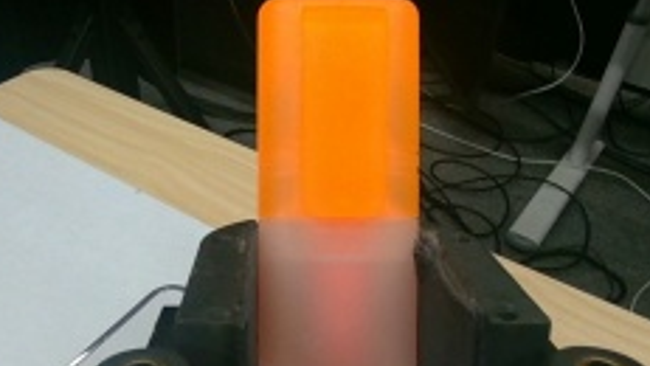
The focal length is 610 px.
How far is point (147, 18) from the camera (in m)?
1.42
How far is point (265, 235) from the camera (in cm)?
8.9
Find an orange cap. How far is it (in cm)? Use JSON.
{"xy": [339, 52], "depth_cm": 8.2}
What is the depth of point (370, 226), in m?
0.08
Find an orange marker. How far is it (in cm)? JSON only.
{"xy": [339, 105], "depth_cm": 8.3}
